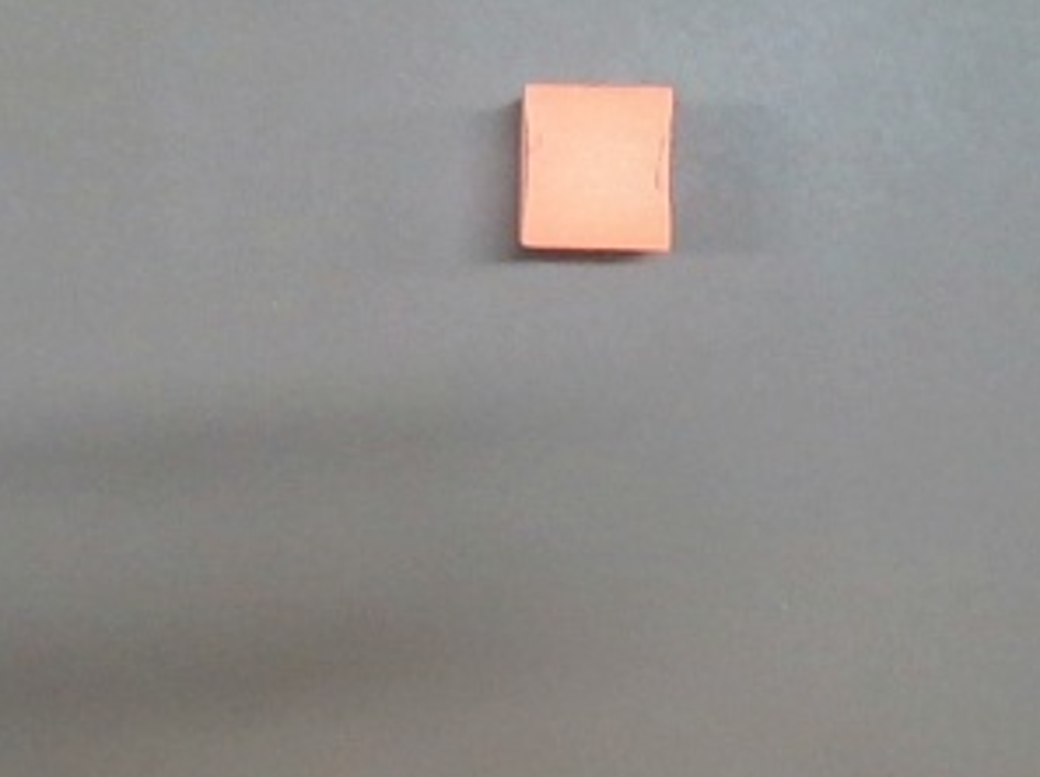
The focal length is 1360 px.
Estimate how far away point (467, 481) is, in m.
0.610
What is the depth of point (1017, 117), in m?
0.573
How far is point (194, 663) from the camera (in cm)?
63.0
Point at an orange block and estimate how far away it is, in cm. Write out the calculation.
Position in the image: (597, 138)
Endpoints: (594, 250), (598, 86)
Size in the image = sqrt((598 - 594)**2 + (250 - 86)**2) = 164 px
True size ~ 6.4 cm
Depth = focal length * true size / size in the image = 1360 * 6.4 / 164 = 53.1 cm
